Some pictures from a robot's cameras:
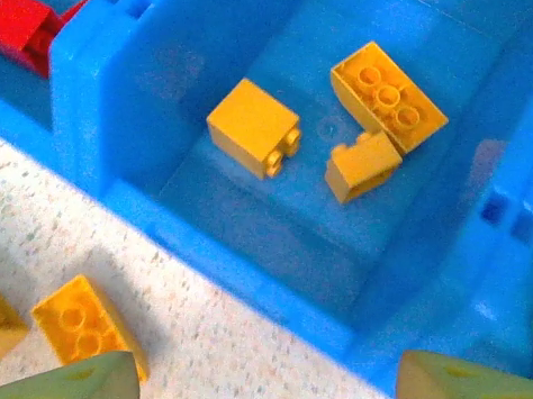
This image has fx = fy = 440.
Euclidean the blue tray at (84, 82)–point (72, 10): 13cm
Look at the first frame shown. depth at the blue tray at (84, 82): 16cm
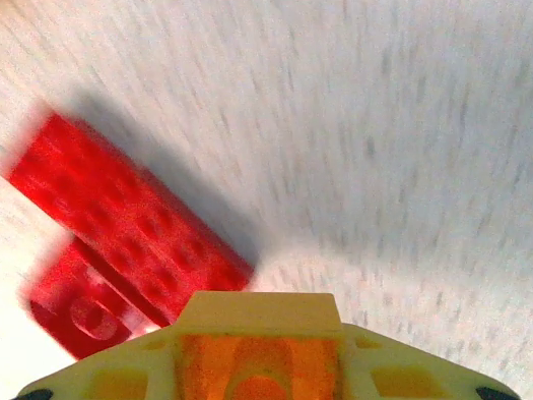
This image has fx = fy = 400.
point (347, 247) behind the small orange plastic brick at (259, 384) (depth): 8cm
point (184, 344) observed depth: 8cm
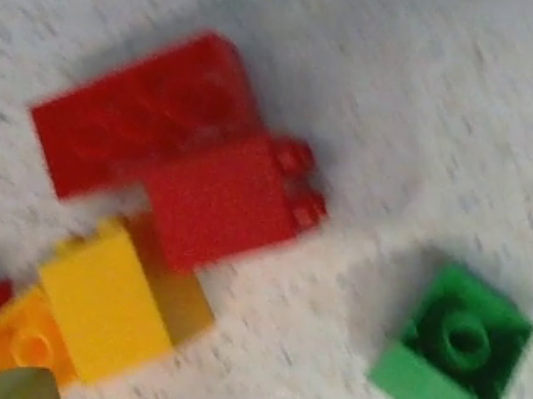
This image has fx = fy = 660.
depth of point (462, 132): 19cm
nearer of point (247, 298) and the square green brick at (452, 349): the square green brick at (452, 349)
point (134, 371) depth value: 23cm
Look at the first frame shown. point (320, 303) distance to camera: 24cm
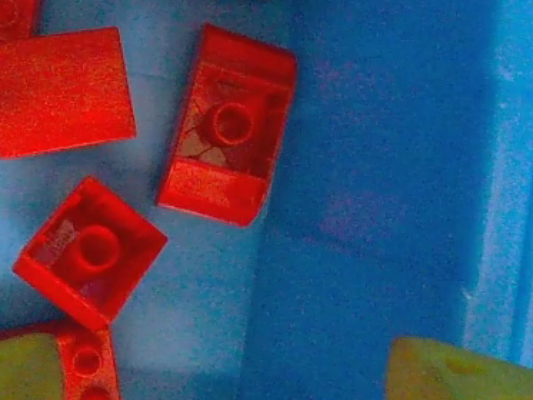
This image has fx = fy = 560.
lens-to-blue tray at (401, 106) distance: 13cm
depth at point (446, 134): 11cm
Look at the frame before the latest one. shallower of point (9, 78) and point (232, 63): point (232, 63)
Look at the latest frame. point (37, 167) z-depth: 18cm
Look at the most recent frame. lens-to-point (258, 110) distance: 18cm
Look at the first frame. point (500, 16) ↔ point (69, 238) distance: 28cm
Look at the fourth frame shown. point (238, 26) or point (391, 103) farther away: point (238, 26)
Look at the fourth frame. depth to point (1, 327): 18cm
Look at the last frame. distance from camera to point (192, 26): 19cm
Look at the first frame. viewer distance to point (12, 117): 21cm
